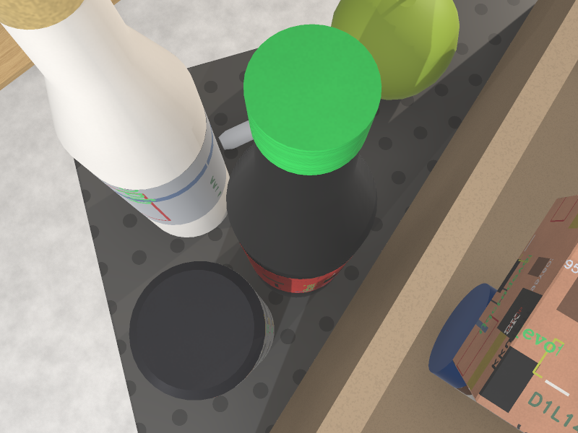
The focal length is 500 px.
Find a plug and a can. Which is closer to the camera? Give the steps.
Plug: pixel (236, 136), depth ≈ 34.0 cm
Can: pixel (199, 330), depth ≈ 19.2 cm
Comparison: 19.2 < 34.0
Closer: can
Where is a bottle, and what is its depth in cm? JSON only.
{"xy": [305, 158], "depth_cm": 11.1}
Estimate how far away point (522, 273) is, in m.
0.237
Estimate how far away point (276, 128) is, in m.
0.107
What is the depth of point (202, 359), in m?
0.190
